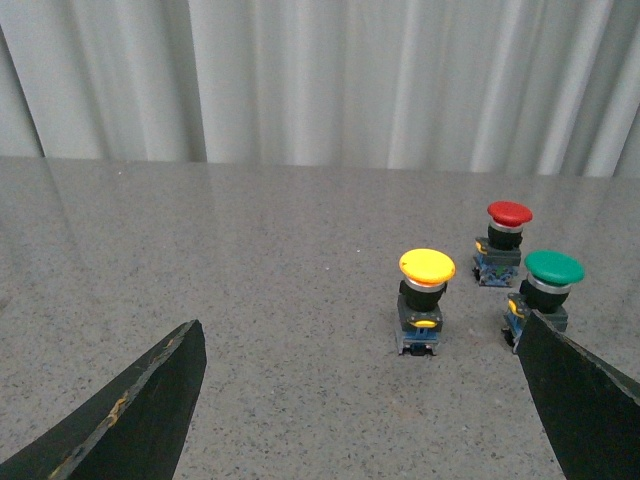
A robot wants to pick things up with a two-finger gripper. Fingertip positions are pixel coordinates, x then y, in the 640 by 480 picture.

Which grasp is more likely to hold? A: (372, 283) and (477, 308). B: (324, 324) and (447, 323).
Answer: A

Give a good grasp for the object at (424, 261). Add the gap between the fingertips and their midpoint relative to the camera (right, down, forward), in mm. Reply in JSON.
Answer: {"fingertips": [[382, 289], [464, 304]], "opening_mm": 59, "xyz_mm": [75, 37, 293]}

